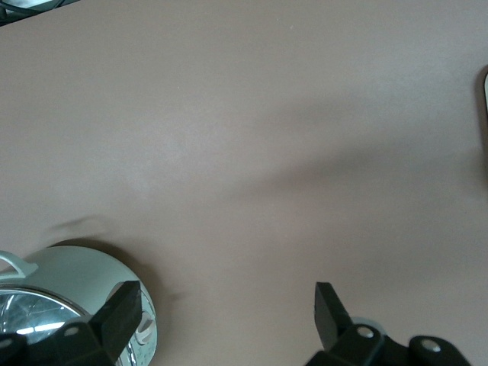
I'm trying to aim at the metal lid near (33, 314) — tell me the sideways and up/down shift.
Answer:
0.275 m to the left and 0.129 m down in the gripper frame.
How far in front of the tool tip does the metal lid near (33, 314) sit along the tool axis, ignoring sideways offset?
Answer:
Approx. 0.217 m.
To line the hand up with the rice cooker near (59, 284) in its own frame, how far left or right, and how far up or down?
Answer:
To line the gripper up with the rice cooker near (59, 284) in its own frame, it should move 0.206 m to the left and 0.066 m down.
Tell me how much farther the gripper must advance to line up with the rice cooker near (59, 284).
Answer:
It's 0.170 m.
